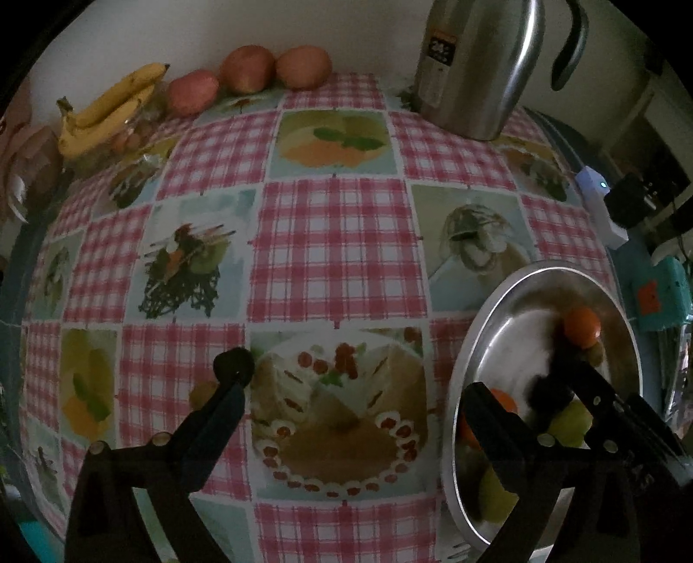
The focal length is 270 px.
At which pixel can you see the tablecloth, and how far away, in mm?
(338, 243), 193 mm

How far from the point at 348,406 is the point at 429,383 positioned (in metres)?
0.06

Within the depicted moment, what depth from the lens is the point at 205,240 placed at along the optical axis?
192mm

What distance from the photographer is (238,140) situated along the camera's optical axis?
0.23 m

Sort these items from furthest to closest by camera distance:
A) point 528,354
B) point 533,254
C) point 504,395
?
point 533,254 > point 528,354 > point 504,395

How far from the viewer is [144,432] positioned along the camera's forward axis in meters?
0.14

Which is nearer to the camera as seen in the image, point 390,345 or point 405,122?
point 390,345

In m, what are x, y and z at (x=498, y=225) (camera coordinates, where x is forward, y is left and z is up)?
(0.206, -0.133, 0.071)

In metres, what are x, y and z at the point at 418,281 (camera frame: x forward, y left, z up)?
(0.187, -0.048, 0.017)

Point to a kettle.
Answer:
(477, 65)

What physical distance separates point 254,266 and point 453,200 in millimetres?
177

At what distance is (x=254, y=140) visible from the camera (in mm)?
227

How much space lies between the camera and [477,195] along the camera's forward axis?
215 mm

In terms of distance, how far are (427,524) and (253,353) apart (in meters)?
0.17

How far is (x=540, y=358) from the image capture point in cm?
17.1

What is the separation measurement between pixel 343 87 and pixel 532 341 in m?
0.37

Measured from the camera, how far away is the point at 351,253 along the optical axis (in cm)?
19.1

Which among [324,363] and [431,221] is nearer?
[324,363]

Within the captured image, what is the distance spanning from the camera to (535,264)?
159mm
